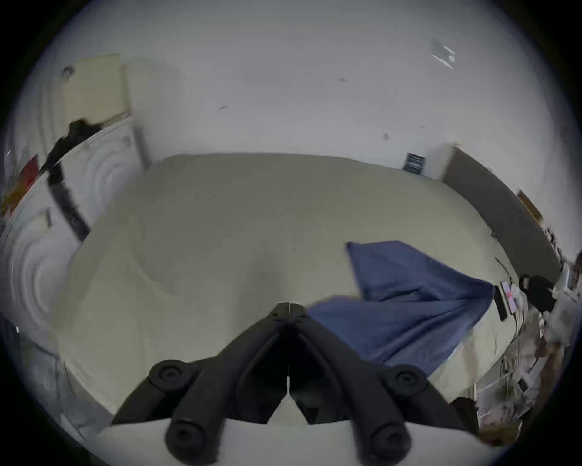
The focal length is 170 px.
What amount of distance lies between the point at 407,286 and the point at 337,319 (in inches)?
8.07

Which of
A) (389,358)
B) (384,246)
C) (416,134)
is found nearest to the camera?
(389,358)

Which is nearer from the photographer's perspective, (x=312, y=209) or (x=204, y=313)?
(x=204, y=313)

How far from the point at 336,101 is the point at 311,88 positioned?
0.15m

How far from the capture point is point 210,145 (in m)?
0.89

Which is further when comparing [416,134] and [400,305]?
[416,134]

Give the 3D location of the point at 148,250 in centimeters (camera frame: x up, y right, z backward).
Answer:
(-4.5, -38.7, -36.0)

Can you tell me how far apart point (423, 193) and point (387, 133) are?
0.44 m

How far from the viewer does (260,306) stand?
0.993 ft

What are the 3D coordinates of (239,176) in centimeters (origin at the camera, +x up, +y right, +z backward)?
(24.2, -21.6, -67.5)

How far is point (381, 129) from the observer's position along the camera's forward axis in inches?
32.79

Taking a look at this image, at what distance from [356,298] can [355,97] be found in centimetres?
99.1

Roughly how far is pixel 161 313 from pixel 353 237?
498 mm

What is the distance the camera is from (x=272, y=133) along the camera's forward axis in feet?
2.85

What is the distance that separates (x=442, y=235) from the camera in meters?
0.49

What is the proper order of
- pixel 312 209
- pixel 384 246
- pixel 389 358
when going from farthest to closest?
1. pixel 312 209
2. pixel 384 246
3. pixel 389 358

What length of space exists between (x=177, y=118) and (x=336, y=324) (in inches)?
48.78

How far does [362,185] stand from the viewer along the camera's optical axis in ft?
2.27

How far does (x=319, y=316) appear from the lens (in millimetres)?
280

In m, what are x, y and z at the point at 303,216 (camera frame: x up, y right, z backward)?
(0.049, 0.036, -0.499)

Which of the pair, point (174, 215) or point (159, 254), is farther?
point (174, 215)

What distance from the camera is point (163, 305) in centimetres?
27.2

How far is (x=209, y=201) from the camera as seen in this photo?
524mm
